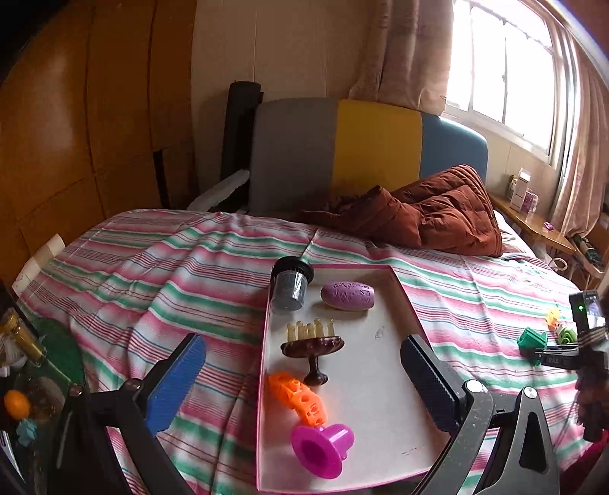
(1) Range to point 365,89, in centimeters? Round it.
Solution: 88
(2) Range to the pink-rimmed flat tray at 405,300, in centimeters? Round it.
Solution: 30
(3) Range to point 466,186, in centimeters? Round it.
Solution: 56
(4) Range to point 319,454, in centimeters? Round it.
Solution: 15
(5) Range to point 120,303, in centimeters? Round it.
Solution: 31
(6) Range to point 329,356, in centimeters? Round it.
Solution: 26
